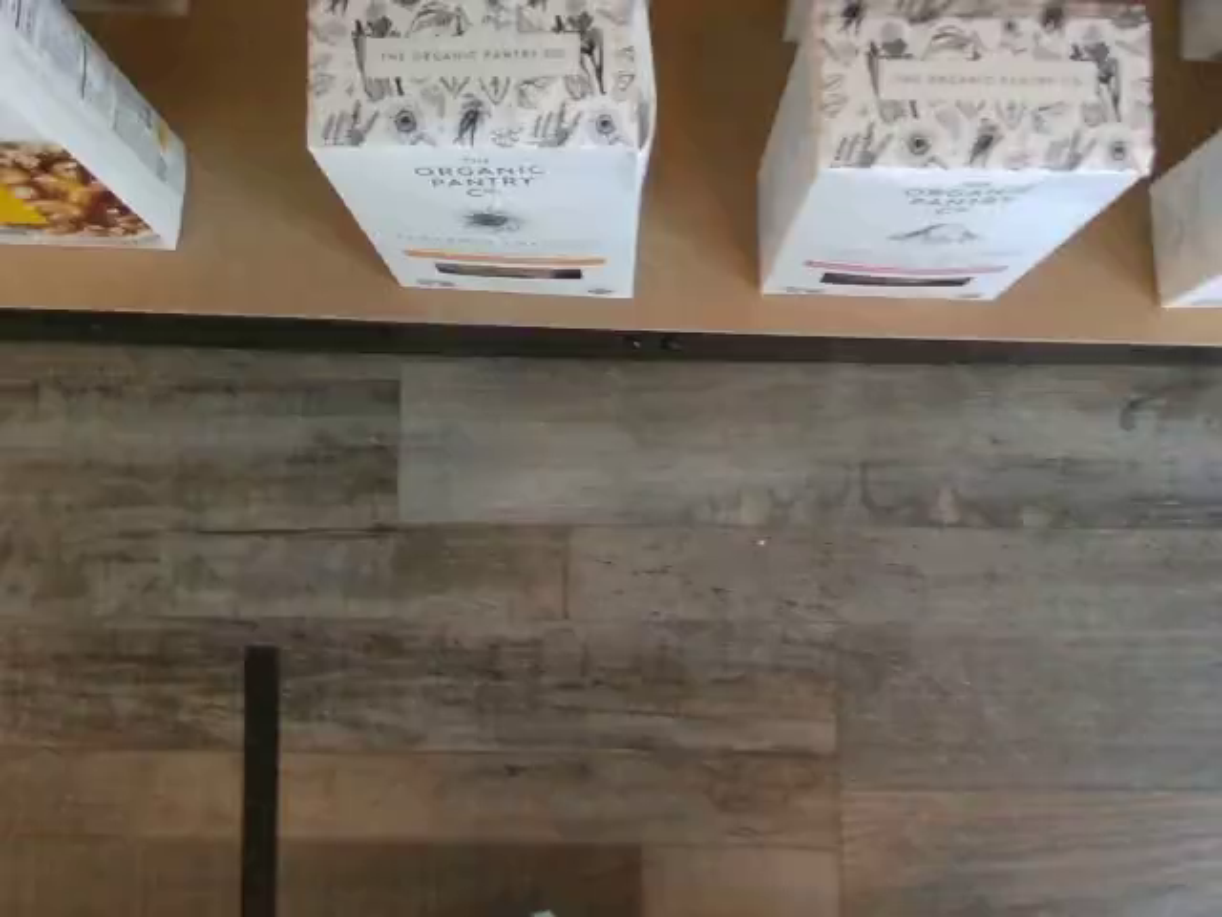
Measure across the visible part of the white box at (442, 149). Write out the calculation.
Real size ≈ 12.1 cm
Opposite edges: (312, 149), (650, 149)
Size in the image = 650 - 312 = 338 px
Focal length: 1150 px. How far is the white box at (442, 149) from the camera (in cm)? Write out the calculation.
Distance from the camera = focal length * real size / size in the image = 1150 * 12.1 / 338 = 41.2 cm
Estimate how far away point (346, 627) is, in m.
0.641
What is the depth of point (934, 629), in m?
0.642
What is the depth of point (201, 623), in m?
0.641
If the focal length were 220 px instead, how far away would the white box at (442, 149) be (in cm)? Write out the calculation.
Distance from the camera = focal length * real size / size in the image = 220 * 12.1 / 338 = 7.9 cm
